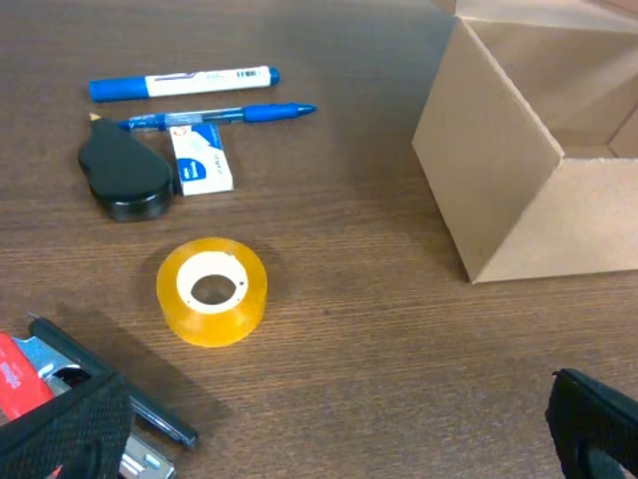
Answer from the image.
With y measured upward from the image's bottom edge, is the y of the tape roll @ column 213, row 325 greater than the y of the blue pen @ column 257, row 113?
no
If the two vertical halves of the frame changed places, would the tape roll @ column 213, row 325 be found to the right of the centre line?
yes
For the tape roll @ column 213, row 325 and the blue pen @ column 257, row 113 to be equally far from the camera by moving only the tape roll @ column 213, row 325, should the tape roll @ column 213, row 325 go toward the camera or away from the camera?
away from the camera
